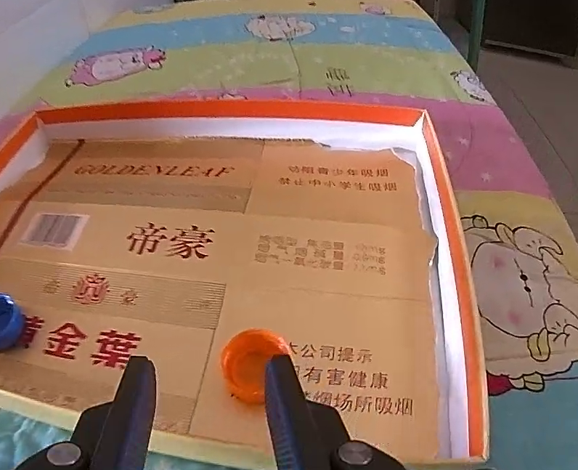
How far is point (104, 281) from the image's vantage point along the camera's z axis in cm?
21.8

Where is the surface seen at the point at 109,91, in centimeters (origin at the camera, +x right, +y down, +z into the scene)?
(-17.3, -14.4, 39.9)

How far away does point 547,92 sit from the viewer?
159.7cm

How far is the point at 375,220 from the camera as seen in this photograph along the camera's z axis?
0.820 feet

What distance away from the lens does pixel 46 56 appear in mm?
480

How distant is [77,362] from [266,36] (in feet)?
1.401

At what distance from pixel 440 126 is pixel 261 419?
266 mm

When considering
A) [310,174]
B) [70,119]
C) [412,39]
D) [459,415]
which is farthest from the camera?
[412,39]

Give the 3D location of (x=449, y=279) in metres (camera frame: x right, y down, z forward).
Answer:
(0.079, 0.021, 0.208)

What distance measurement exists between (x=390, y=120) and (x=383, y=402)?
189mm

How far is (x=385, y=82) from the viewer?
15.48 inches

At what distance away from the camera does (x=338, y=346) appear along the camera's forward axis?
7.67 inches

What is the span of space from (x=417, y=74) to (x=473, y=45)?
0.854 m

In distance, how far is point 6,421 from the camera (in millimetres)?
160

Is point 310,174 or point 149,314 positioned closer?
point 149,314

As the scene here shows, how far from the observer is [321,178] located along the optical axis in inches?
11.02

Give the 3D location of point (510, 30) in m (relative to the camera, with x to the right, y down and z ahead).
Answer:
(1.116, -0.983, 1.826)

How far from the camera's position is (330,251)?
232 millimetres

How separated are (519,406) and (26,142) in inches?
14.40

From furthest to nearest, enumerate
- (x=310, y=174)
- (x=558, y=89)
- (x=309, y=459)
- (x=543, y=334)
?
(x=558, y=89), (x=310, y=174), (x=543, y=334), (x=309, y=459)

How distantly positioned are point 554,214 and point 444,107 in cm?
14.3

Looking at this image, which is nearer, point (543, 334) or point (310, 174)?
point (543, 334)

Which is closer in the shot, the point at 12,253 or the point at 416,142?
the point at 12,253
